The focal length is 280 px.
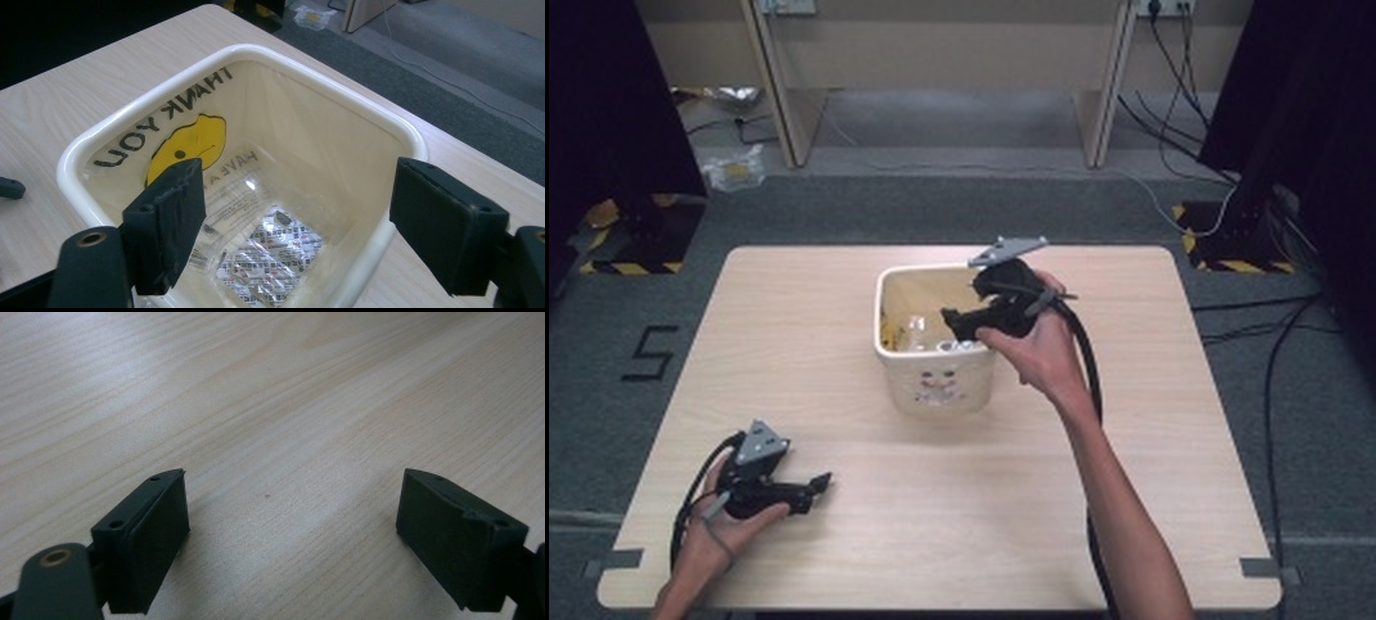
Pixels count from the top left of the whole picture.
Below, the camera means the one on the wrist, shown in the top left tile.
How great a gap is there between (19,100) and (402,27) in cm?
184.4

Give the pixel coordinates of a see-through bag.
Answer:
[194, 144]

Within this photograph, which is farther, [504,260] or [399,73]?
[399,73]

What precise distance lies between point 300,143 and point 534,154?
55.82 inches

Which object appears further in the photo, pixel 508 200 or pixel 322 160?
pixel 508 200

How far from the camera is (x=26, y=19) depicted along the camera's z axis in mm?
763

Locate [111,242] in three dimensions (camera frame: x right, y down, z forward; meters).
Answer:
(-0.034, 0.019, 0.059)

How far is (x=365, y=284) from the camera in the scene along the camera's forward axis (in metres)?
0.12

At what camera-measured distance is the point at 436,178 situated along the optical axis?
0.08m

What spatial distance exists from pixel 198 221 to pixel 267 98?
160 mm

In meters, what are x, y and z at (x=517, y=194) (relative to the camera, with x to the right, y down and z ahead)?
(0.276, 0.046, 0.312)

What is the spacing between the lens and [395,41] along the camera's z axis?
1573 mm

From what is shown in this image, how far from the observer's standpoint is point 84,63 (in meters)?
0.41

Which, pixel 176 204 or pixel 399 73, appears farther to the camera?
pixel 399 73

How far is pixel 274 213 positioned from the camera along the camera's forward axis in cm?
27.9

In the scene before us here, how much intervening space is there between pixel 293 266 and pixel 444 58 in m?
1.67

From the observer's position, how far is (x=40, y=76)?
39.0cm

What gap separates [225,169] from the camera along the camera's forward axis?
11.23 inches
